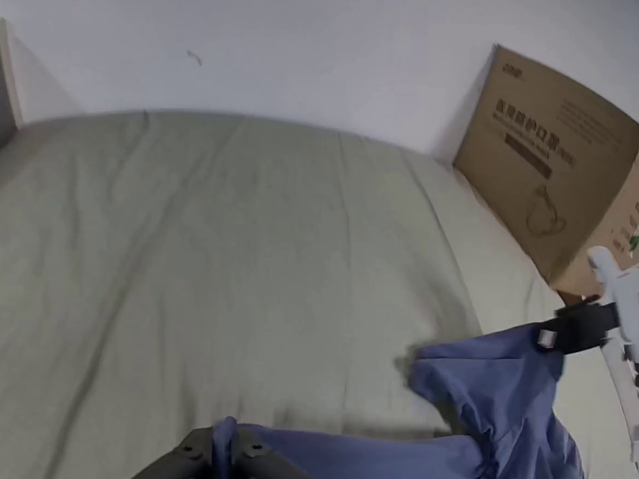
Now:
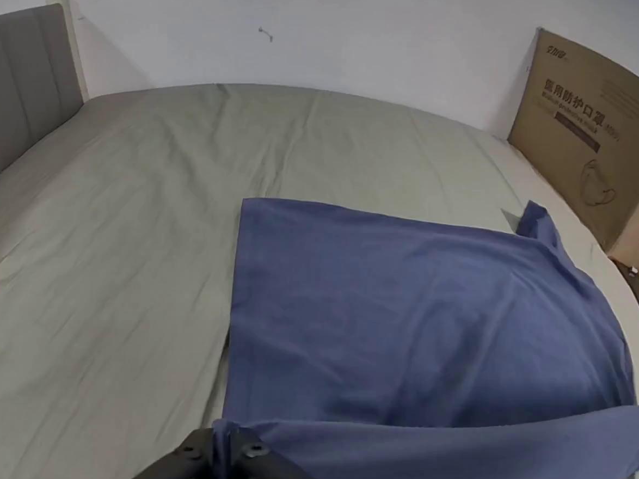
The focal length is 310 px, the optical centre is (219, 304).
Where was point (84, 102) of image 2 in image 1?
[17, 129]
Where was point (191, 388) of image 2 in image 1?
[38, 456]
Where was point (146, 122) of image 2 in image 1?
[60, 160]
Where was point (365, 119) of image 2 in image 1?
[285, 149]
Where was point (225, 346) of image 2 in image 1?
[68, 419]
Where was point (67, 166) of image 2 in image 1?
out of view
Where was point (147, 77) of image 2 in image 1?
[78, 103]
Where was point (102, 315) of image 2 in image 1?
out of view
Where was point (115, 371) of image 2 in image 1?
out of view
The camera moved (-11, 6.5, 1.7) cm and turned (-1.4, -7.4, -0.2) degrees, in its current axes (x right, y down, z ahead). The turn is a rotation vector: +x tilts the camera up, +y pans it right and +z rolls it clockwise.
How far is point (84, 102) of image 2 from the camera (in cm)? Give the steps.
In image 1: (17, 129)
Lens distortion: too large to triangulate
Depth ≈ 80.4 cm
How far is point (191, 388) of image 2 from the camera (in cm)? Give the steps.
In image 1: (38, 456)
Lens distortion: too large to triangulate
Depth ≈ 22.8 cm
